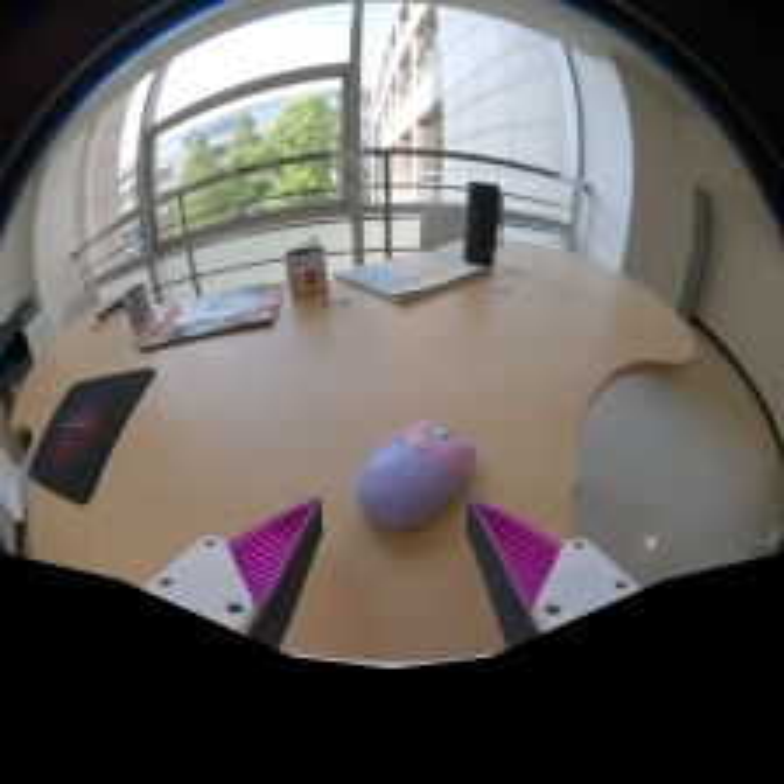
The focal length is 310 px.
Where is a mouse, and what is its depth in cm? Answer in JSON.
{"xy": [418, 470], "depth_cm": 20.0}
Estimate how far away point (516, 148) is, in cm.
201.6
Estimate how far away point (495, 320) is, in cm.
44.9
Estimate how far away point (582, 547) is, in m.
0.09
